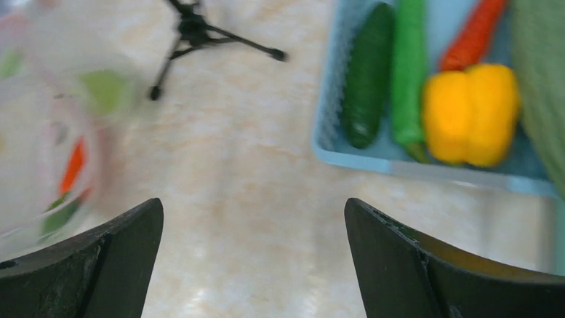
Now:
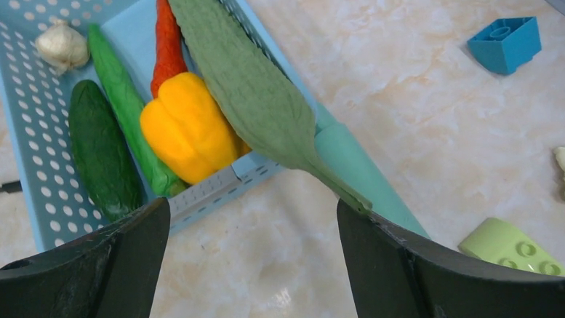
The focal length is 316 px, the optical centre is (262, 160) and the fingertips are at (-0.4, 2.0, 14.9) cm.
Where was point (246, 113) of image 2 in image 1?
out of view
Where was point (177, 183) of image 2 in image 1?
[420, 145]
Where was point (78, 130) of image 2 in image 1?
[365, 49]
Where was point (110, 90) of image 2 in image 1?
[403, 28]
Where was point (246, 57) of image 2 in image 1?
out of view
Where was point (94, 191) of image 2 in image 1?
[352, 106]
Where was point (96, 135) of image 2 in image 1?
[377, 63]
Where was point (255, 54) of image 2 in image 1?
out of view
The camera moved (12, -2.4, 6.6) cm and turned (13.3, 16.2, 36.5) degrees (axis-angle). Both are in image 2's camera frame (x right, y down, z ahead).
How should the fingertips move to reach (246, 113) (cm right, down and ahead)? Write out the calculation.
Match in image 1: out of view, so can't triangulate
Depth ≈ 18.4 cm
Right of the camera = (x − centre x) × depth / focal length = (246 − 262) × 18.4 / 316 = -0.9 cm
Down from the camera = (y − centre y) × depth / focal length = (113 − 160) × 18.4 / 316 = -2.7 cm
Offset = (right, down, depth) − fingertips = (-0.9, -2.7, 18.4) − (-0.4, 2.0, 14.9) = (-0.5, -4.7, 3.5) cm
Between the fingers? no
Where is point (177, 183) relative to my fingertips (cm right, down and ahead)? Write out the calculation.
Match in image 1: (420, 145)
Lens distortion: small
Corrected for the turn = (420, 145) rotated by (-13.3, -16.2, -36.5) degrees = (310, 156)
Disparity in x = 310 − 177 = 133 px
Pixels from centre = 310 − 262 = 48 px
Depth = (focal length × move right − pixels from centre × move ahead) / disparity = (316 × 12 − 48 × 6.6) / 133 = (3792 − 316.8) / 133 = 3475.2 / 133 = 26.1 cm
Right of the camera = (x − centre x) × depth / focal length = (177 − 262) × 26.1 / 316 = -7.0 cm
Down from the camera = (y − centre y) × depth / focal length = (183 − 160) × 26.1 / 316 = 1.9 cm
Offset = (right, down, depth) − fingertips = (-7.0, 1.9, 26.1) − (-0.4, 2.0, 14.9) = (-6.6, -0.1, 11.2) cm
Between the fingers? no
